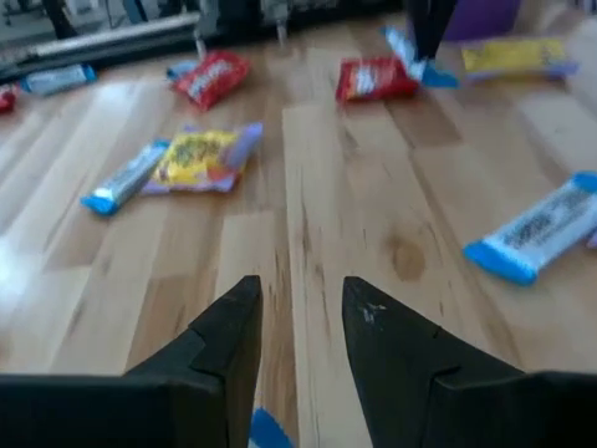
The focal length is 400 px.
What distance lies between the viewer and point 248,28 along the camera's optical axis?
51.1 centimetres

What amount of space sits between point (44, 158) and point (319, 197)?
0.287 meters

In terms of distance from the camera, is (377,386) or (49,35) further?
(49,35)

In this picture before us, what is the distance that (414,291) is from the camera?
21.1 cm

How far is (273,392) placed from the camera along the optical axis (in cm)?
18.1

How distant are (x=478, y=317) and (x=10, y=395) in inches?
7.84

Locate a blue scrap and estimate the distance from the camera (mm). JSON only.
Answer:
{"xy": [266, 428], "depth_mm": 154}

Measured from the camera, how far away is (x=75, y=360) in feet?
0.676

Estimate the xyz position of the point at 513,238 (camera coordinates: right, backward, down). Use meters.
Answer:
(0.111, -0.217, 0.007)

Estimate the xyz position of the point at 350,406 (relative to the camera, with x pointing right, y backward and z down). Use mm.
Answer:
(22, -173, 78)

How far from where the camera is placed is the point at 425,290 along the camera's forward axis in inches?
8.31

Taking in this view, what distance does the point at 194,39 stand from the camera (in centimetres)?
52.0

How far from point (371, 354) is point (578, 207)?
0.202m

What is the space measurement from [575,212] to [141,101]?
41.3 cm

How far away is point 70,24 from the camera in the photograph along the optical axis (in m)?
3.940

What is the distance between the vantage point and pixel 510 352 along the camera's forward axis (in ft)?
0.596

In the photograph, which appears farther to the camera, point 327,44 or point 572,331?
point 327,44

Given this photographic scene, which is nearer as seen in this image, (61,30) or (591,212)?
(591,212)
